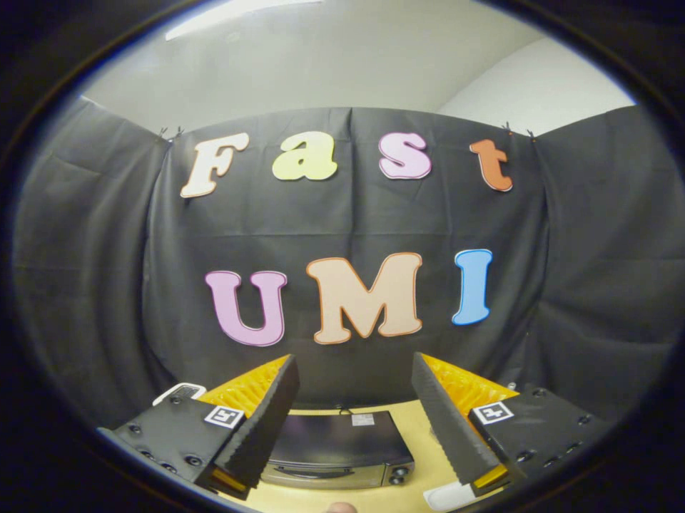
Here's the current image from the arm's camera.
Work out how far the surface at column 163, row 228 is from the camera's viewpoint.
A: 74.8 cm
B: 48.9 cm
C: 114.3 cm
A
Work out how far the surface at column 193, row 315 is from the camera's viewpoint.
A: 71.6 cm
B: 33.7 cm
A
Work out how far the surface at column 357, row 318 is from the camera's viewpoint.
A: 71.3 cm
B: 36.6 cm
A
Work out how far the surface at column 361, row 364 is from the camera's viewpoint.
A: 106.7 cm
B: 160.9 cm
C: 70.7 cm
C
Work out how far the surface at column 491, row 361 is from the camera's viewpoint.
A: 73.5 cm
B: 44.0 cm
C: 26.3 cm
A
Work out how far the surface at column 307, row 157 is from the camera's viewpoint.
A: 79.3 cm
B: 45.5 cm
A
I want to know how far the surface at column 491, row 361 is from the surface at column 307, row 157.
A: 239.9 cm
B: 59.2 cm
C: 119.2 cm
C
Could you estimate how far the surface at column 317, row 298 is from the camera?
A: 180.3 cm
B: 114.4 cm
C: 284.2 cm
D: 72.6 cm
D
